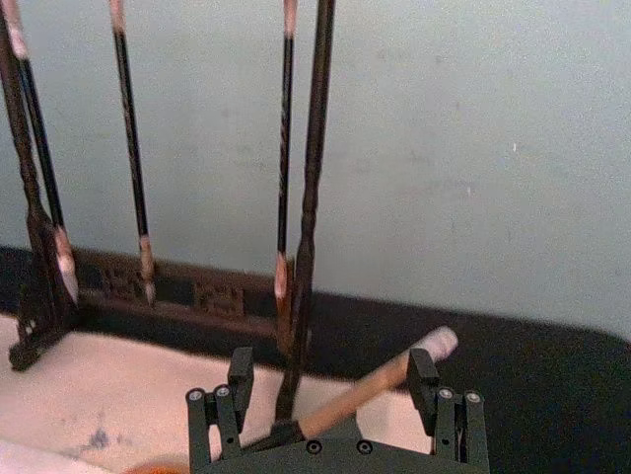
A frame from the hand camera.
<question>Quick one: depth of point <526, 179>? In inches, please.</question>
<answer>Around 16.3 in</answer>
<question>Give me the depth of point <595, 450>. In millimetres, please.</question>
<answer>Around 312 mm</answer>
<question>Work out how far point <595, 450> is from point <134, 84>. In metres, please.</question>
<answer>Around 0.577 m</answer>
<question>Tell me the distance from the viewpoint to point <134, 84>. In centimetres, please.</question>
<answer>Around 45.0 cm</answer>
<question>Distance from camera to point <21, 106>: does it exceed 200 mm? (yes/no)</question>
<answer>Yes</answer>
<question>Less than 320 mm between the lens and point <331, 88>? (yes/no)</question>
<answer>No</answer>
